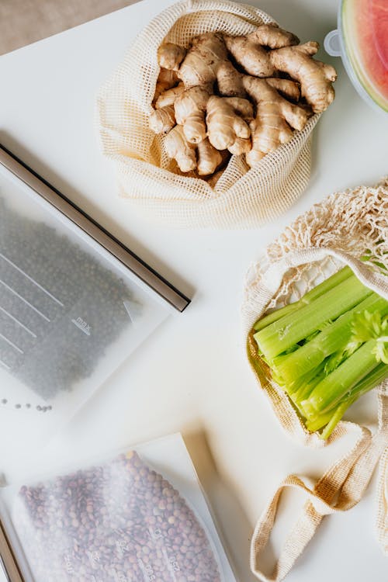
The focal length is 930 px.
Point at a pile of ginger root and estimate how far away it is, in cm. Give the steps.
Pixel: (236, 97)
Edges: (150, 128), (329, 64)
Span in the image = sqrt((329 - 150)^2 + (128 - 64)^2) = 190 px
True span ≈ 19.5 cm
Distance from the camera = focal length * true span / span in the image = 930 * 19.5 / 190 = 95.4 cm
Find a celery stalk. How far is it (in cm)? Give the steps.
Pixel: (310, 317)
Edges: (260, 348), (362, 285)
Span in the image = sqrt((362 - 260)^2 + (348 - 285)^2) = 120 px
True span ≈ 12.8 cm
Distance from the camera = focal length * true span / span in the image = 930 * 12.8 / 120 = 99.2 cm
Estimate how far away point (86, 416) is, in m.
1.05
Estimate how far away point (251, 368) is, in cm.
102.3
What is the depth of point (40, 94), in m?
1.04
